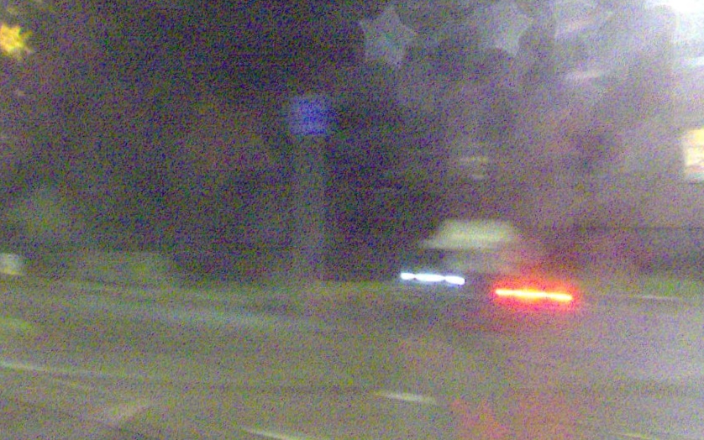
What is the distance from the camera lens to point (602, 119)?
22320mm

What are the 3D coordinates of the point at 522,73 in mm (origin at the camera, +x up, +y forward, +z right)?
(4032, 23749, 4806)

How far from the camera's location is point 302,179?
48.2 feet

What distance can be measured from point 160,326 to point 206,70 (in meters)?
5.97

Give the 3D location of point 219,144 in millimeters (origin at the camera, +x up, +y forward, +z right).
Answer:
(1369, 15411, -2454)

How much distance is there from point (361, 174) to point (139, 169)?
430 cm

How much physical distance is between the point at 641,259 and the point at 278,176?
282 inches

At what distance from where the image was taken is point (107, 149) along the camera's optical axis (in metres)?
15.3

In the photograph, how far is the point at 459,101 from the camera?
54.9ft

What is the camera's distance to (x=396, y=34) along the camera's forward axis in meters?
14.8

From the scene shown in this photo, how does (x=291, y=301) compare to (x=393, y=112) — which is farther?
(x=393, y=112)

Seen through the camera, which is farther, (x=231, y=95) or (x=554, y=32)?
(x=554, y=32)

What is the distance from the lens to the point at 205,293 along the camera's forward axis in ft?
46.8

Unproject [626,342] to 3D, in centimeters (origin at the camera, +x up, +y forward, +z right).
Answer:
(-135, 965, 310)

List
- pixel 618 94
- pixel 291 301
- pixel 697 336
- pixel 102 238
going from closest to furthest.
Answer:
1. pixel 697 336
2. pixel 291 301
3. pixel 102 238
4. pixel 618 94

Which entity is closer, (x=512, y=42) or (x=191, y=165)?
(x=191, y=165)

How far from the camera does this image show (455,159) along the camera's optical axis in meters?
16.2

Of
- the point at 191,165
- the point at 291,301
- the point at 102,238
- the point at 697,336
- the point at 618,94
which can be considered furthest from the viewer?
the point at 618,94

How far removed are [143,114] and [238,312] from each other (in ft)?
14.8

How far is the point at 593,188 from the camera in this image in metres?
18.3

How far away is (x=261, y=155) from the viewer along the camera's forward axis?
594 inches

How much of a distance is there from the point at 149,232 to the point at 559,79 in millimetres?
12199

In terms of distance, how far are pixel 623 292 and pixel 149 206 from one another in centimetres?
865
